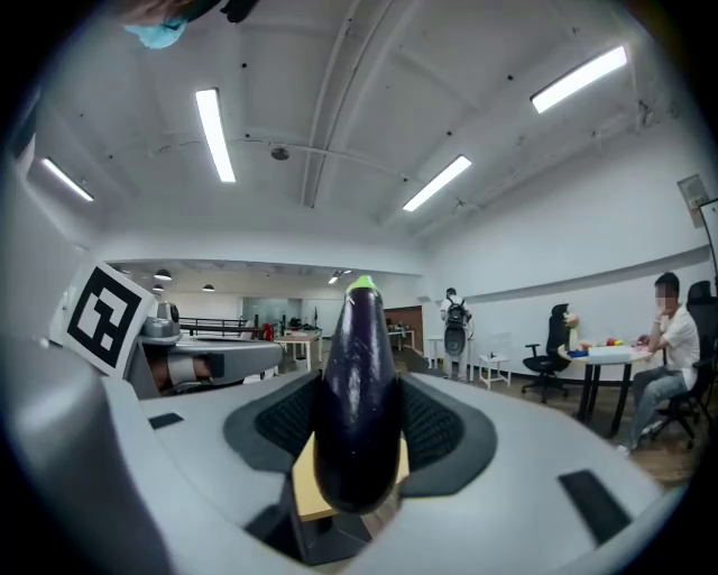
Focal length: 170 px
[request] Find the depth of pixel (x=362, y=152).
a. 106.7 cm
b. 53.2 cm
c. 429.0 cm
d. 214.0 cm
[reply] d.
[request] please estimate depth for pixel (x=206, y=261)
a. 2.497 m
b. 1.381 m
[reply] a.
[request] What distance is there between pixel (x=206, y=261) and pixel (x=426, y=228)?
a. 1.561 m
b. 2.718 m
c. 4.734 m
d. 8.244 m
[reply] c.
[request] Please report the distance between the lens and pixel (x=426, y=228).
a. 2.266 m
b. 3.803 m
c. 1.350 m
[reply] b.
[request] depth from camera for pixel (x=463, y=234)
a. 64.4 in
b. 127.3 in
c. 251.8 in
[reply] b.
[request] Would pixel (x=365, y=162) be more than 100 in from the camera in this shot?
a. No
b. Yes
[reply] a.
